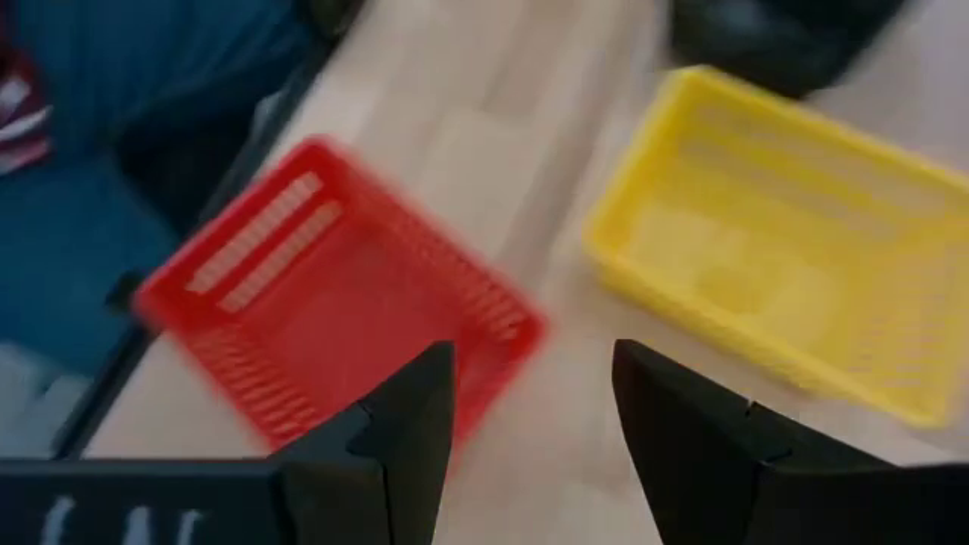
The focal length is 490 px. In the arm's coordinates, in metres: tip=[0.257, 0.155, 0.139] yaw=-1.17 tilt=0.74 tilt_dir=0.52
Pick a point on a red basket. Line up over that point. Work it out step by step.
Red basket: pixel (318, 285)
Spot straight below the gripper: (540, 417)
Error right in the picture ~ -0.119 m
Error up in the picture ~ 0.069 m
Picture right, in the arm's axes = (cos(yaw), sin(yaw)) = (cos(-1.17), sin(-1.17)) = (0.390, -0.921)
Picture up, in the arm's axes = (-sin(yaw), cos(yaw)) = (0.921, 0.390)
Move = error right * picture right + error up * picture up = -0.119 * (0.390, -0.921) + 0.069 * (0.921, 0.390) = (0.017, 0.137) m
Target = tip + move = (0.257, 0.155) + (0.017, 0.137) = (0.274, 0.292) m
Distance to move = sqrt(0.017**2 + 0.137**2) = 0.138 m
Lined up already (within 0.02 m)? 0.138 >= 0.02, so no
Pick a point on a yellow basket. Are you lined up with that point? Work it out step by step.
Yellow basket: pixel (778, 229)
Spot straight below the gripper: (540, 417)
Error right in the picture ~ 0.133 m
Error up in the picture ~ 0.098 m
Picture right, in the arm's axes = (cos(yaw), sin(yaw)) = (cos(-1.17), sin(-1.17)) = (0.390, -0.921)
Picture up, in the arm's axes = (-sin(yaw), cos(yaw)) = (0.921, 0.390)
Move = error right * picture right + error up * picture up = 0.133 * (0.390, -0.921) + 0.098 * (0.921, 0.390) = (0.142, -0.084) m
Target = tip + move = (0.257, 0.155) + (0.142, -0.084) = (0.399, 0.071) m
Distance to move = sqrt(0.142**2 + (-0.084)**2) = 0.165 m
Lined up (within 0.02 m)? 0.165 >= 0.02, so no
